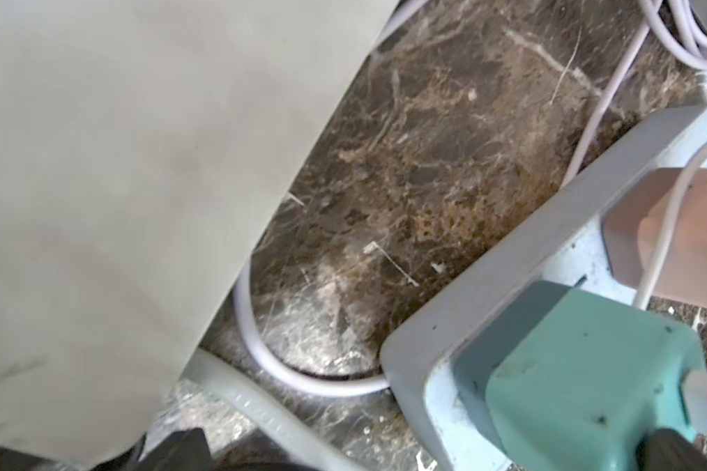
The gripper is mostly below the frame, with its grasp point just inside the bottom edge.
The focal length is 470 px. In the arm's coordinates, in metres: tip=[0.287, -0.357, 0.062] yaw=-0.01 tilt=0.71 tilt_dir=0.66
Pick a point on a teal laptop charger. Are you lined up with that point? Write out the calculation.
Teal laptop charger: at (582, 402)
Where the gripper would land, going straight down: (323, 367)
Error right in the image: about 0.031 m
Error up in the image: about 0.008 m, ignoring height (the point only appears below the landing spot because of the viewpoint)
Image right, in the arm's axes = (cos(yaw), sin(yaw)) = (cos(-0.01), sin(-0.01)) = (1.000, -0.010)
Image up, in the arm's axes = (-sin(yaw), cos(yaw)) = (0.010, 1.000)
Move = error right * image right + error up * image up = 0.031 * (1.000, -0.010) + 0.008 * (0.010, 1.000) = (0.031, 0.008) m
Goal = tip + move = (0.287, -0.357) + (0.031, 0.008) = (0.318, -0.349) m
Length of the move = sqrt(0.031^2 + 0.008^2) = 0.032 m
Lined up (within 0.02 m)? 0.032 >= 0.02, so no
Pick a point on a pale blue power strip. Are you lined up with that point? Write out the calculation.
Pale blue power strip: at (481, 308)
Where the gripper would land, going straight down: (323, 367)
Error right in the image: about 0.038 m
Error up in the image: about 0.016 m
Image right, in the arm's axes = (cos(yaw), sin(yaw)) = (cos(-0.01), sin(-0.01)) = (1.000, -0.010)
Image up, in the arm's axes = (-sin(yaw), cos(yaw)) = (0.010, 1.000)
Move = error right * image right + error up * image up = 0.038 * (1.000, -0.010) + 0.016 * (0.010, 1.000) = (0.038, 0.016) m
Goal = tip + move = (0.287, -0.357) + (0.038, 0.016) = (0.325, -0.341) m
Length of the move = sqrt(0.038^2 + 0.016^2) = 0.041 m
Lined up (within 0.02 m)? 0.041 >= 0.02, so no
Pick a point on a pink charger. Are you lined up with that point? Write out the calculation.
Pink charger: at (706, 244)
Where the gripper would land, going straight down: (323, 367)
Error right in the image: about 0.092 m
Error up in the image: about 0.034 m
Image right, in the arm's axes = (cos(yaw), sin(yaw)) = (cos(-0.01), sin(-0.01)) = (1.000, -0.010)
Image up, in the arm's axes = (-sin(yaw), cos(yaw)) = (0.010, 1.000)
Move = error right * image right + error up * image up = 0.092 * (1.000, -0.010) + 0.034 * (0.010, 1.000) = (0.092, 0.033) m
Goal = tip + move = (0.287, -0.357) + (0.092, 0.033) = (0.379, -0.324) m
Length of the move = sqrt(0.092^2 + 0.033^2) = 0.098 m
Lined up (within 0.02 m)? 0.098 >= 0.02, so no
